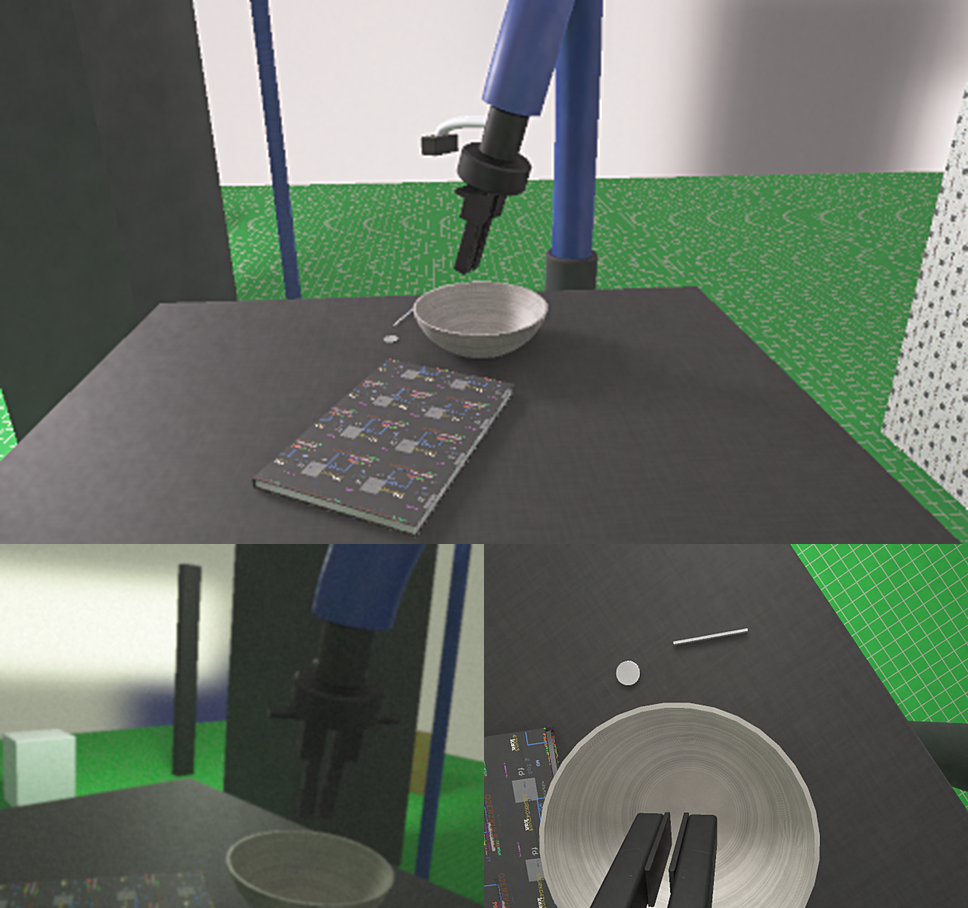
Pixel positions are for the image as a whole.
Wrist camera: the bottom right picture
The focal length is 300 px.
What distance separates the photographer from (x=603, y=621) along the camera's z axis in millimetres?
232

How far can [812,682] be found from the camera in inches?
8.96

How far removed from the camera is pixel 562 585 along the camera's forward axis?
0.232 metres

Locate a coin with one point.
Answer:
(627, 673)

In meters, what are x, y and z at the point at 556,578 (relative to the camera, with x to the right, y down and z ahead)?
(-0.130, -0.113, 0.232)

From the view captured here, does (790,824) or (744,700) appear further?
(744,700)

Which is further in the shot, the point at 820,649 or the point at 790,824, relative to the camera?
the point at 820,649

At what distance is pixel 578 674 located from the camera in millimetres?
235

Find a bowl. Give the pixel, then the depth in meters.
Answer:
(677,781), 0.231 meters

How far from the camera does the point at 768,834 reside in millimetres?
217

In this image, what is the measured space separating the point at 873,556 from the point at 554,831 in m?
1.142

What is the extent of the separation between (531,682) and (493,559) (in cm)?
9.9

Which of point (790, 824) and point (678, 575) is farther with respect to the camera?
point (678, 575)

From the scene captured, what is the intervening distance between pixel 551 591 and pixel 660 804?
0.184 metres

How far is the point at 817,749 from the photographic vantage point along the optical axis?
230 millimetres

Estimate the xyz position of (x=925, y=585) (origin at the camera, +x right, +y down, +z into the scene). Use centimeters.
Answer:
(63.4, -44.4, 96.3)

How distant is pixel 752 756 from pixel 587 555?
0.195 m

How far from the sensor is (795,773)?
6.96 inches

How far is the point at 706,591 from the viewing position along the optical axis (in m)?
0.228
